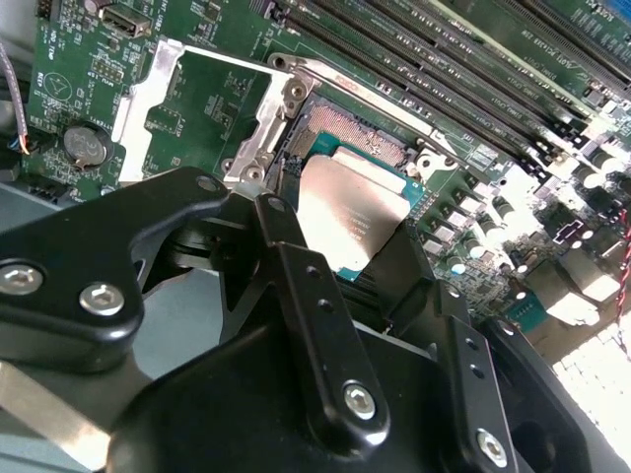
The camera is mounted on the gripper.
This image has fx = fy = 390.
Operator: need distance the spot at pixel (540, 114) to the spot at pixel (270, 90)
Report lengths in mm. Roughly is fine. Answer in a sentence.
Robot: The segment joining the spot at pixel (540, 114) and the spot at pixel (270, 90) has a length of 122 mm.
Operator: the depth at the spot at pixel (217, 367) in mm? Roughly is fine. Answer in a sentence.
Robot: From the lens, the spot at pixel (217, 367) is about 64 mm away.
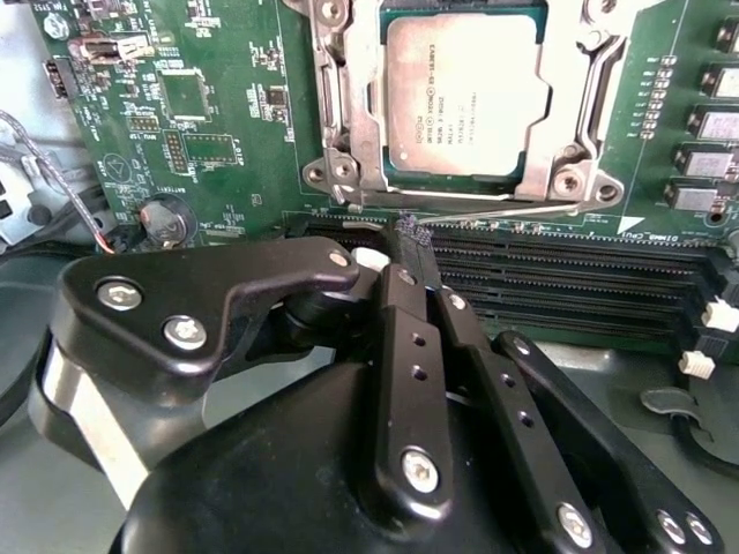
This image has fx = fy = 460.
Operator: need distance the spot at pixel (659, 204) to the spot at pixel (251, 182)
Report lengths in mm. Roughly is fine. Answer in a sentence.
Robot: The segment joining the spot at pixel (659, 204) and the spot at pixel (251, 182) has a length of 136 mm.
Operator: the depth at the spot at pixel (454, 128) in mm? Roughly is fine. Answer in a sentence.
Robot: From the lens, the spot at pixel (454, 128) is about 131 mm away.
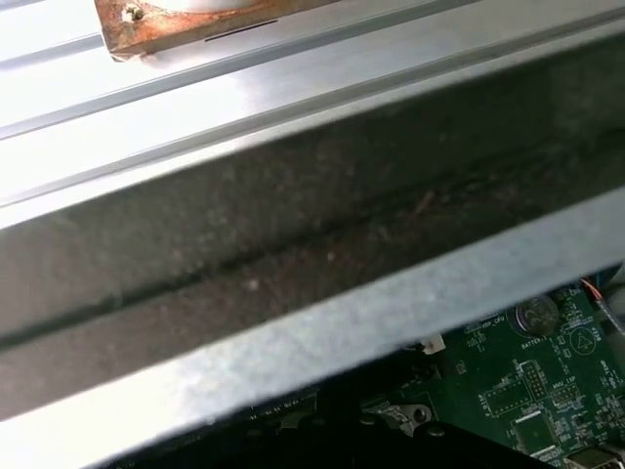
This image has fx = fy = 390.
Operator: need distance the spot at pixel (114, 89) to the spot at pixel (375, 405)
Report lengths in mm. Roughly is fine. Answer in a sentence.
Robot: The segment joining the spot at pixel (114, 89) and the spot at pixel (375, 405) has a length of 213 mm.
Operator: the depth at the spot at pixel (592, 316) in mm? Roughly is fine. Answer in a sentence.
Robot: From the lens, the spot at pixel (592, 316) is about 181 mm away.
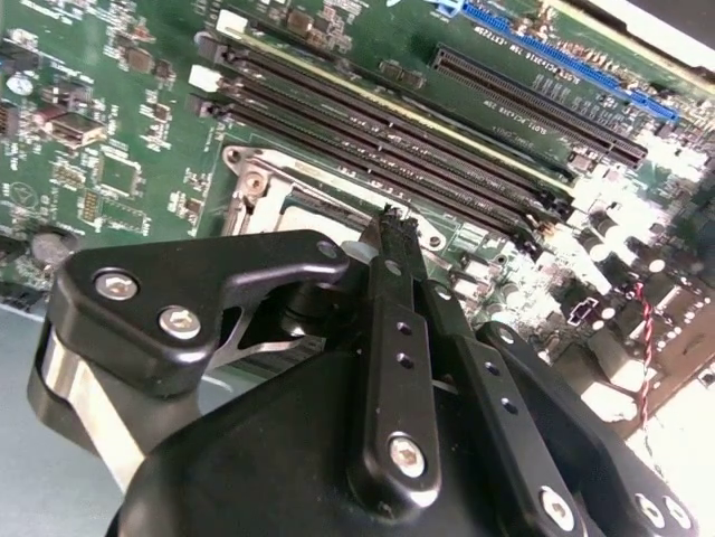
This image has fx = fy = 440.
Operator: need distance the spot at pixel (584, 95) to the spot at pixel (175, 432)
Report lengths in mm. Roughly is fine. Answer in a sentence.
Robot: The segment joining the spot at pixel (584, 95) and the spot at pixel (175, 432) has a length of 178 mm.
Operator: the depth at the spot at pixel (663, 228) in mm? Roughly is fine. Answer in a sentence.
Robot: From the lens, the spot at pixel (663, 228) is about 189 mm away.
